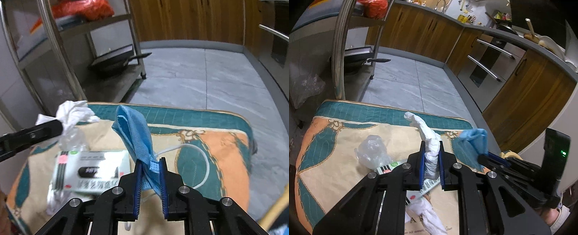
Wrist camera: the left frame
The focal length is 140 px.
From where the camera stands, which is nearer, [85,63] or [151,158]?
[151,158]

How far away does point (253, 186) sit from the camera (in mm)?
314

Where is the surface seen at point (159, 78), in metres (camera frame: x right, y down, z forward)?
(0.098, -0.264, 0.923)

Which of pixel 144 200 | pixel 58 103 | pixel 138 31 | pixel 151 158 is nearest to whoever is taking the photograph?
pixel 151 158

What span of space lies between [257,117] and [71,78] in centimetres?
78.8

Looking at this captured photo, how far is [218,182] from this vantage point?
0.553 feet

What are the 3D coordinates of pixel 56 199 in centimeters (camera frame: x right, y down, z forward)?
(-16.3, 14.4, 18.6)

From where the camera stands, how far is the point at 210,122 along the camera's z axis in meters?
0.256

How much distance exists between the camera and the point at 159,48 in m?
1.478

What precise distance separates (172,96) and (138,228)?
2.203 feet

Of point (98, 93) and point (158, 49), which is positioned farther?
point (158, 49)

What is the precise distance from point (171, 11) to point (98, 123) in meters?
1.435

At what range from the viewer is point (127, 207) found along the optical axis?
0.063m

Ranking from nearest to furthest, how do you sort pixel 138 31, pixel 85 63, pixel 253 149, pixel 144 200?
pixel 144 200, pixel 253 149, pixel 85 63, pixel 138 31

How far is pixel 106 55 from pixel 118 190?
92.8cm

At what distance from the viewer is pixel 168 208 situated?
60 millimetres

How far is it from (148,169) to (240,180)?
15.7 centimetres

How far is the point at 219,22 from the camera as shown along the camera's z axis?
3.378 feet

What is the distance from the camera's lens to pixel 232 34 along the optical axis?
3.455 feet

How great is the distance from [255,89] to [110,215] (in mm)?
966

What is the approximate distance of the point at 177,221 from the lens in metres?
0.145

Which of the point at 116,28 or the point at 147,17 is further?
the point at 147,17

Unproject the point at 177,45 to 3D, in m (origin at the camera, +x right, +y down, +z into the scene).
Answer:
(0.347, -0.802, 1.391)
